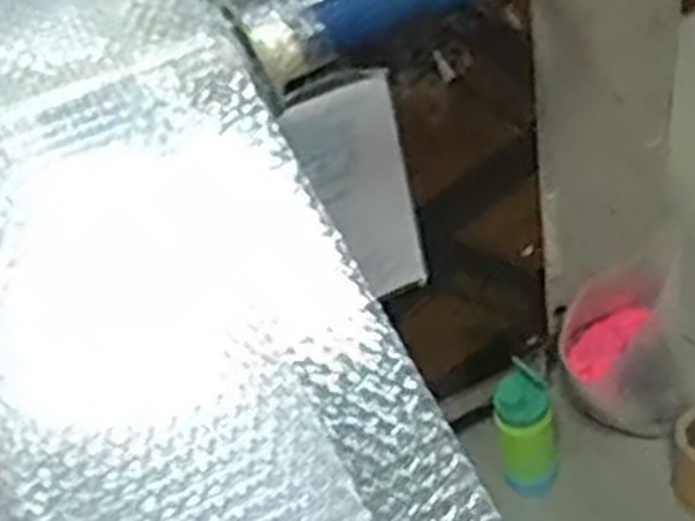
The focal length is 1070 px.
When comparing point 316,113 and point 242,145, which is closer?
point 242,145

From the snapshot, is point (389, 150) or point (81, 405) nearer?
point (81, 405)

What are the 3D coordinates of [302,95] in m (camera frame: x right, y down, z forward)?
(-0.030, -0.131, 0.924)

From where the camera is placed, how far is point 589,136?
112.4 centimetres

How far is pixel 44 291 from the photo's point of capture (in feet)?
2.15

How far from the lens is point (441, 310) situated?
47.57 inches

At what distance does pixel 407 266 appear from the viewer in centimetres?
109.1

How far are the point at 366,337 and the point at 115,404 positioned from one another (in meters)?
0.14

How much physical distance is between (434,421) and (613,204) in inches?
28.25

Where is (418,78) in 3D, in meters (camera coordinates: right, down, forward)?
(0.065, -0.154, 0.948)

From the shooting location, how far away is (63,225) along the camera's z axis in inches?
26.48

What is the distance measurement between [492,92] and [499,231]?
0.689 ft

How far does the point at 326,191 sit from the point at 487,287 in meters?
0.32

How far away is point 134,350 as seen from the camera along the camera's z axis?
62.8 centimetres

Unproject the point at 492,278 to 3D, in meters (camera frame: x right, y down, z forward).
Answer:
(0.163, 0.019, 1.211)

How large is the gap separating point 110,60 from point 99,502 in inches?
12.36

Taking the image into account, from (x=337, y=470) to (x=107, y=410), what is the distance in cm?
12.9

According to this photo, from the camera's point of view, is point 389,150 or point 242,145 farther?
point 389,150

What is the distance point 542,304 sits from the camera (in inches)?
50.58

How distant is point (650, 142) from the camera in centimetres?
115.3

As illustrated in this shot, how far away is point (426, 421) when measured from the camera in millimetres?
571
